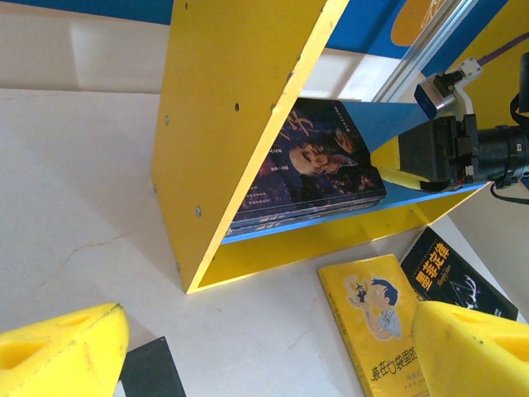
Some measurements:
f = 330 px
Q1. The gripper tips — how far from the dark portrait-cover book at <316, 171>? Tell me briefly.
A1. About 281mm straight-line.

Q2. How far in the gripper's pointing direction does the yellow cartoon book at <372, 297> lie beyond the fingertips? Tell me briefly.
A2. It's 305mm.

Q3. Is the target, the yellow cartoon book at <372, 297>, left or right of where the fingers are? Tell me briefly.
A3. right

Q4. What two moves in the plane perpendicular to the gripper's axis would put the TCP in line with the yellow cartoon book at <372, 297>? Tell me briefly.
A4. Move the gripper 157mm right and 272mm down.

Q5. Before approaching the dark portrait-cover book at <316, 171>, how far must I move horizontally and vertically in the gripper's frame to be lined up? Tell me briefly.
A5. The gripper should go 54mm right and 58mm down.

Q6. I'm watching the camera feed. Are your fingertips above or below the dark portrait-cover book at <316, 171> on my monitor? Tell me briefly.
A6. The fingertips appear below the dark portrait-cover book at <316, 171> in the image.

